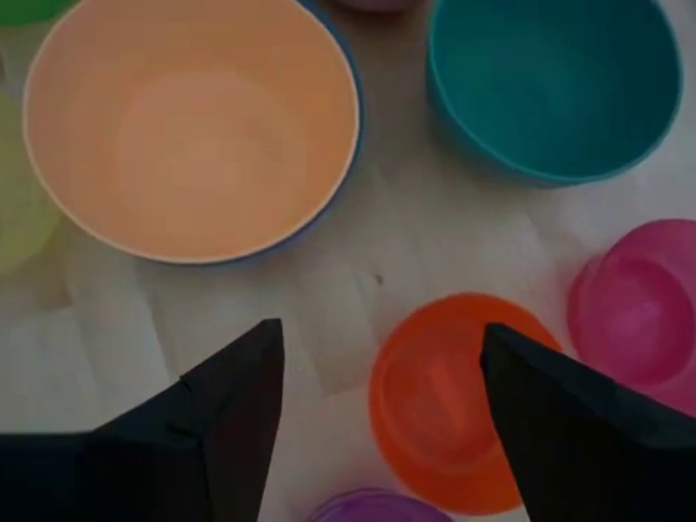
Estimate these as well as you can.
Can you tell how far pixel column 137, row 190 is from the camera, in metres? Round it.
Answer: 0.28 m
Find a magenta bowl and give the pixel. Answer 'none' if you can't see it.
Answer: column 677, row 334
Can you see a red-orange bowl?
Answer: yes
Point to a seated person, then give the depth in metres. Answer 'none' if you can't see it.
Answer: none
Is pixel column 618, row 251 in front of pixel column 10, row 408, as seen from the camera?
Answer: no
